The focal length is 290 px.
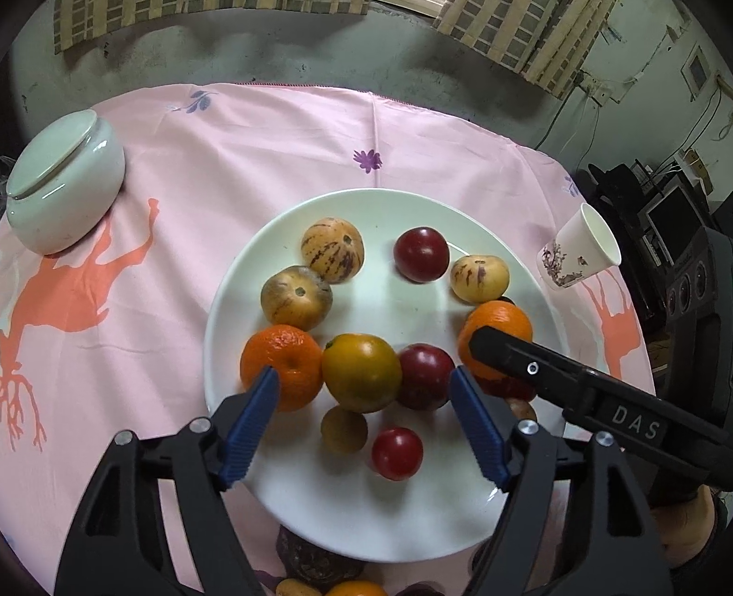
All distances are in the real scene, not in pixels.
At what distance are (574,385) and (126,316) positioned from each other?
249 mm

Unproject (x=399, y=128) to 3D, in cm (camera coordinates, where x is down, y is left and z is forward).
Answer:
(-21.0, -4.1, 31.1)

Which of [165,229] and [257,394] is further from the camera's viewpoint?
[165,229]

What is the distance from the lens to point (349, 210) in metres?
0.210

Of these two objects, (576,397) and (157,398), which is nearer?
(576,397)

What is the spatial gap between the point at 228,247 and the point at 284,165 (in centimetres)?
9.7

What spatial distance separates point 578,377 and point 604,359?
26.2cm

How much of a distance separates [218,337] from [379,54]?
0.844 meters

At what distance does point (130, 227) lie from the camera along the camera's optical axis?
17.3 cm

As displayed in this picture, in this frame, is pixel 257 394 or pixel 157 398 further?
pixel 157 398

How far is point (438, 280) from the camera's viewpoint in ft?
0.747

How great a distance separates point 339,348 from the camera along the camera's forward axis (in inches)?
5.52

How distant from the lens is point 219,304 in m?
0.143

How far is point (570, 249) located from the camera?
0.231 m

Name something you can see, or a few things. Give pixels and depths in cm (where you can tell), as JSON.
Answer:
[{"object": "greenish-yellow fruit", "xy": [362, 372], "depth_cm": 13.5}, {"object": "yellowish fruit", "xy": [480, 278], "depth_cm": 19.3}, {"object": "pink cloth", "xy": [251, 145], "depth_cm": 23.4}, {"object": "white plate", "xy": [232, 295], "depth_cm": 15.2}, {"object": "small orange", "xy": [279, 365]}, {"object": "dark red plum", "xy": [425, 376], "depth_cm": 15.0}]

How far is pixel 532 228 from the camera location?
0.999 feet

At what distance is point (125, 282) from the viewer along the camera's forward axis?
15.5cm

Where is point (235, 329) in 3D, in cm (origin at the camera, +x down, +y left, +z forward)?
(1.8, 7.4, 15.0)
